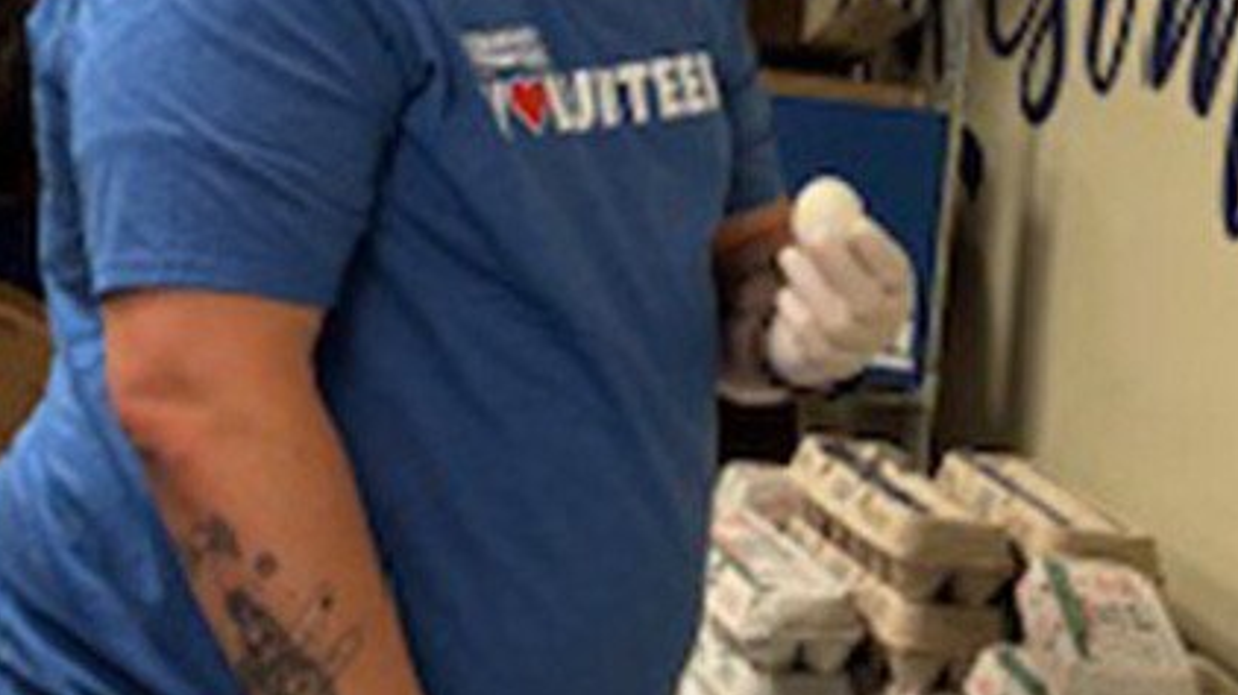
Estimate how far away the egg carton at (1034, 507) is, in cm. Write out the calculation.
Edges: (955, 451), (1161, 582)
Real size ≈ 24.4 cm
Apparent size = √((1161 - 955)² + (582 - 451)²) = 244 px
Focal length ≈ 2930 px
Distance = focal length · real size / apparent size = 2930 · 24.4 / 244 = 293.0 cm
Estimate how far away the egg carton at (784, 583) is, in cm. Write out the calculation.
Edges: (702, 627), (867, 628)
Real size ≈ 15.5 cm
Apparent size = √((867 - 702)² + (628 - 627)²) = 165 px
Distance = focal length · real size / apparent size = 2930 · 15.5 / 165 = 275.2 cm
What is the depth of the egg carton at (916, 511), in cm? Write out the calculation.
Edges: (797, 449), (1002, 592)
Real size ≈ 23.8 cm
Apparent size = √((1002 - 797)² + (592 - 449)²) = 250 px
Distance = focal length · real size / apparent size = 2930 · 23.8 / 250 = 278.9 cm
